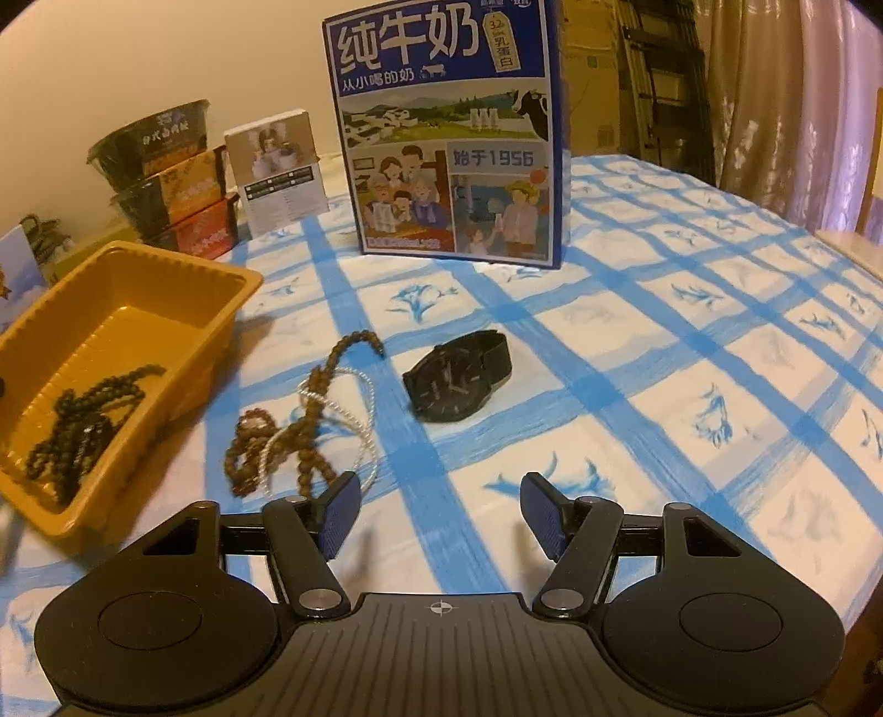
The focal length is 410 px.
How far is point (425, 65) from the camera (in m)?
0.29
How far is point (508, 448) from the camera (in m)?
0.22
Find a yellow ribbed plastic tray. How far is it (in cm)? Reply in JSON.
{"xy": [136, 304], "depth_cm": 34.0}
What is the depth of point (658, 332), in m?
0.28
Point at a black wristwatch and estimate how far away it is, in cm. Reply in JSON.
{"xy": [452, 381], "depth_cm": 22.8}
